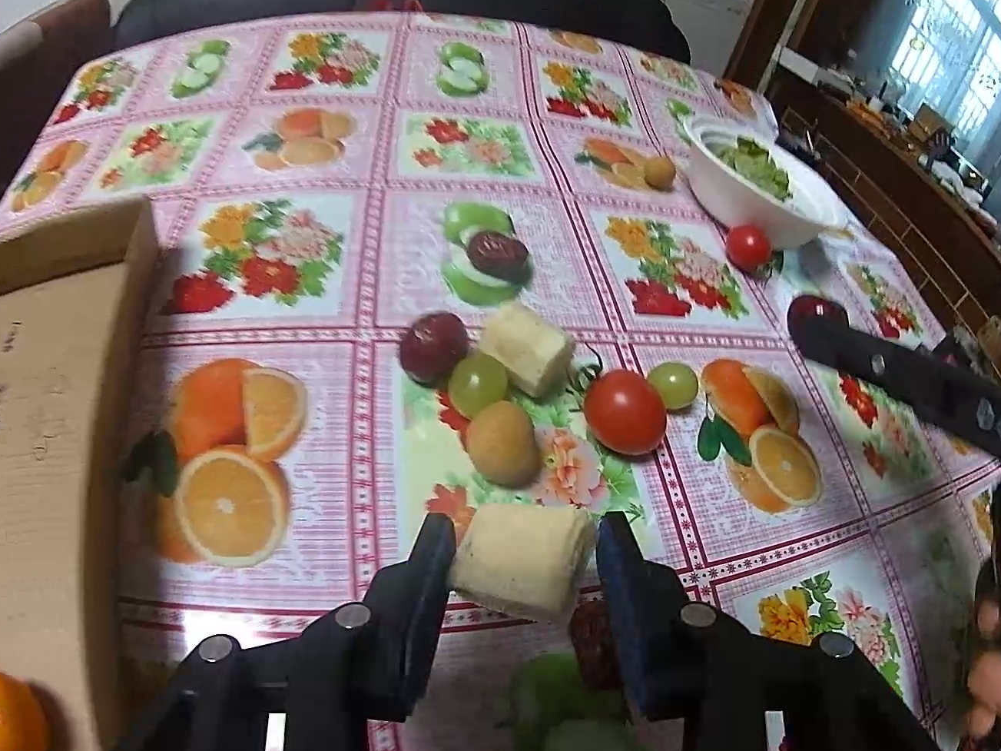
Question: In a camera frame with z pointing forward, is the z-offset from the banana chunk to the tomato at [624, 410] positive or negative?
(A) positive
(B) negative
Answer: A

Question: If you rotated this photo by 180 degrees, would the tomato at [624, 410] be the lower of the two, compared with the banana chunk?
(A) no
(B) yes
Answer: B

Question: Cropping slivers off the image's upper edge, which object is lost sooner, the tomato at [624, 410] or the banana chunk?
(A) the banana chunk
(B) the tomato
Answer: B

